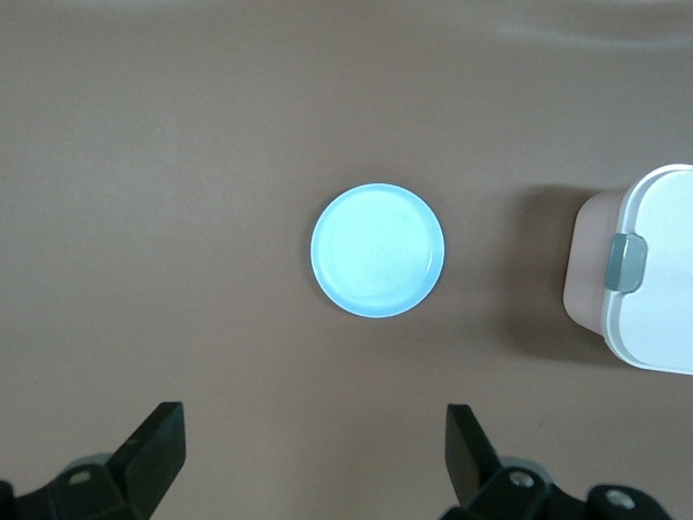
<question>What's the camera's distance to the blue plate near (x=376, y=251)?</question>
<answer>62.9 centimeters</answer>
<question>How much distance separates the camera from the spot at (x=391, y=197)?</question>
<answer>62.1 centimeters</answer>
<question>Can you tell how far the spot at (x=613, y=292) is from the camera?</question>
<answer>50.9 centimeters</answer>
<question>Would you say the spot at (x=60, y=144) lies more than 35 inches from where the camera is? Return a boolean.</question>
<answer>false</answer>
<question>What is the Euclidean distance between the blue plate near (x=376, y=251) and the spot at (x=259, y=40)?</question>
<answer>32.9 centimeters</answer>
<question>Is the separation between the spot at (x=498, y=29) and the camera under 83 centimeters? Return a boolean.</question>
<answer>true</answer>
